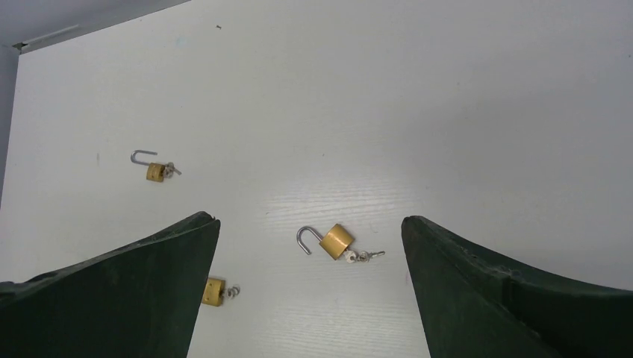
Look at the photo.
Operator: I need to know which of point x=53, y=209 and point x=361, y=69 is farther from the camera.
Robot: point x=53, y=209
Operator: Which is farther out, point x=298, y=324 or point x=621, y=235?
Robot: point x=298, y=324
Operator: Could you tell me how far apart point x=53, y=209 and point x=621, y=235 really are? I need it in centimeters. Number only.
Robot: 86.7
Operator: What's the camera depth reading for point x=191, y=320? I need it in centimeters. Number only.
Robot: 11.9
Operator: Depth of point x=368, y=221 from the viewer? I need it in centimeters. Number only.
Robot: 42.0
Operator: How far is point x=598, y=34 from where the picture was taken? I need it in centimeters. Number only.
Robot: 37.0
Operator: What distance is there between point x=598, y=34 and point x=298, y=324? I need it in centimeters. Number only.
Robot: 50.8
